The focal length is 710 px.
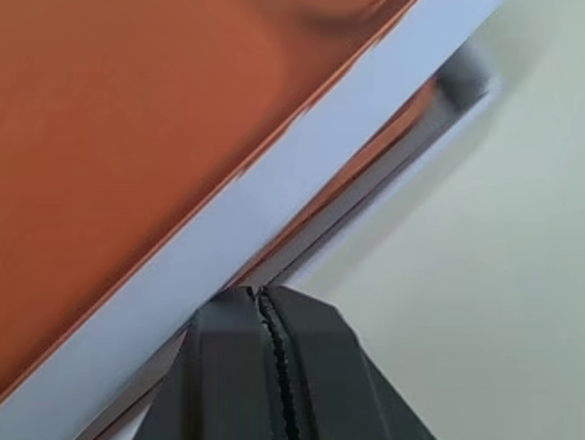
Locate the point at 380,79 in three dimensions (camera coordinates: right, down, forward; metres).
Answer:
(0.012, -0.020, 0.106)

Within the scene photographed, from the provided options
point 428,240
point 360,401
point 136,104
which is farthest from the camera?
point 428,240

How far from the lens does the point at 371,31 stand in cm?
10.6

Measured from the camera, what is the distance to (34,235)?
3.50 inches

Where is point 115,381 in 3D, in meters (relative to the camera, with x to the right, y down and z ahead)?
(-0.023, 0.021, 0.088)

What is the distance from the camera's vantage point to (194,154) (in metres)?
0.097

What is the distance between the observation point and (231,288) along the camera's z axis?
96 millimetres

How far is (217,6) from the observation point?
10.2 cm

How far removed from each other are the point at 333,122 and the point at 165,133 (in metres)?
0.024

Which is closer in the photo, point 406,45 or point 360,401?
point 360,401

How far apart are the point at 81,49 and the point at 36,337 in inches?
1.58

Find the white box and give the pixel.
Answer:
(469, 102)

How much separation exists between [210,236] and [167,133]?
1.5cm

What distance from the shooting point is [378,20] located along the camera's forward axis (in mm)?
107

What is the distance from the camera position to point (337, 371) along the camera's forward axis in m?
0.073

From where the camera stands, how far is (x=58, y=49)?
0.313 feet

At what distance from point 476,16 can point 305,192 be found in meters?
0.038

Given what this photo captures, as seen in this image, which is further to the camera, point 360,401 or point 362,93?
point 362,93
